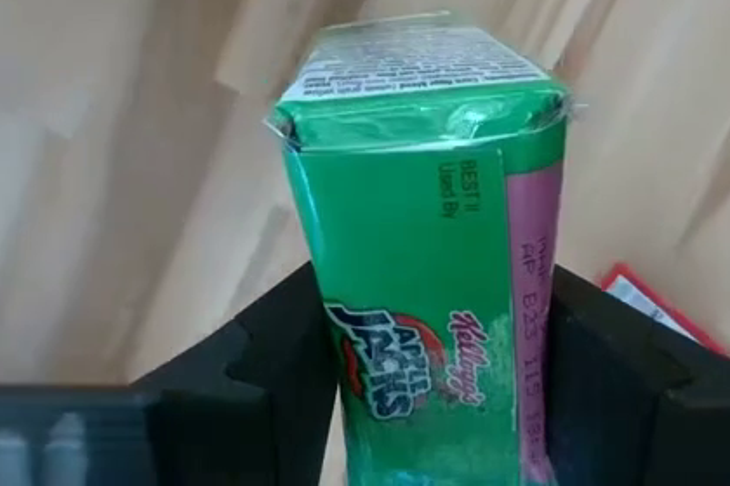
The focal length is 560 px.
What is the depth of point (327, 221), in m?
0.073
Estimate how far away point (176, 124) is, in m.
0.242
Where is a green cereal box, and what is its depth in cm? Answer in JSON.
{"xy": [421, 209], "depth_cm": 7.1}
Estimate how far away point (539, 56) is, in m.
0.250
